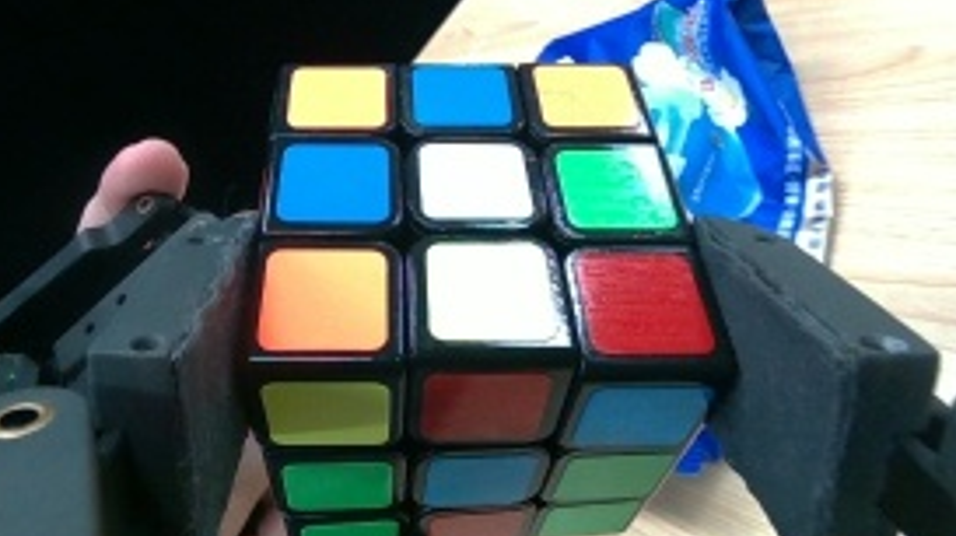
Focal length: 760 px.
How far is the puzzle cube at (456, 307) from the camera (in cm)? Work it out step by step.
Actual size ≈ 5.3 cm
Endpoints: (250, 316), (708, 296)
Size in pixels = √((708 - 250)² + (316 - 296)²) = 458 px
Depth = focal length × actual size / size in pixels = 760 × 5.3 / 458 = 8.8 cm
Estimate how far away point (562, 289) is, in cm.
8.8
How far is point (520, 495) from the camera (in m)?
0.100
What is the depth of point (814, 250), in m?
0.250
